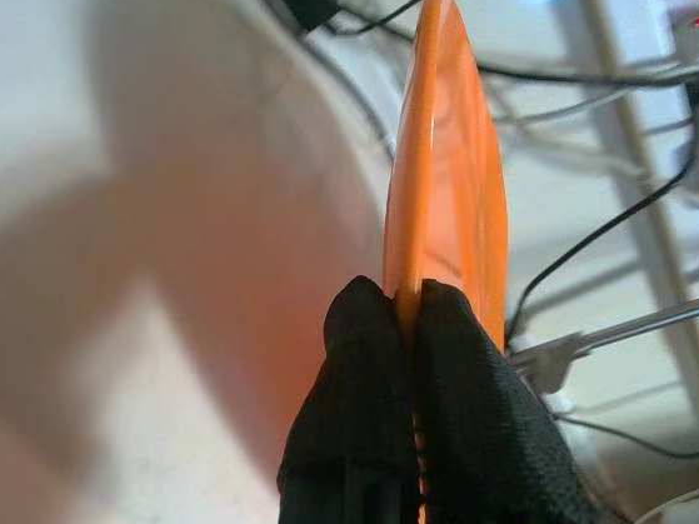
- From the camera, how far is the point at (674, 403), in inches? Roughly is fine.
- 26 inches.
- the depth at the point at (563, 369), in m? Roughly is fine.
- 0.50 meters.
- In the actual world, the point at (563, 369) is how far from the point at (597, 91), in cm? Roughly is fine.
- 27 centimeters.
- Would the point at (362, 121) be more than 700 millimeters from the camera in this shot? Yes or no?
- No.
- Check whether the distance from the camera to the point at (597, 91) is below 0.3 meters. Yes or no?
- No.
